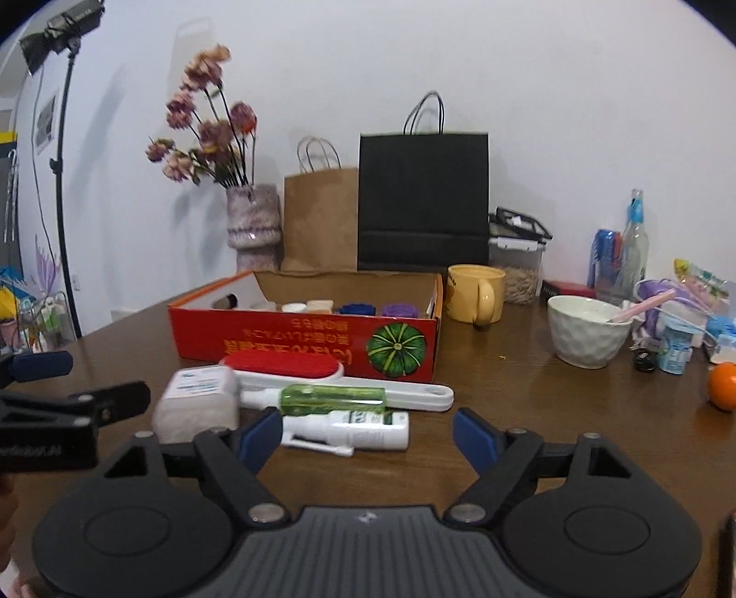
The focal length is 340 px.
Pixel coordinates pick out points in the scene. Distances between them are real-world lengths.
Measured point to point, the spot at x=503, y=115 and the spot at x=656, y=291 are 18.1 inches apart.
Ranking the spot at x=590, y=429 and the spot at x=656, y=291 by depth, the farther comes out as the spot at x=656, y=291.
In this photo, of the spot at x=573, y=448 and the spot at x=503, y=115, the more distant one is the spot at x=503, y=115.
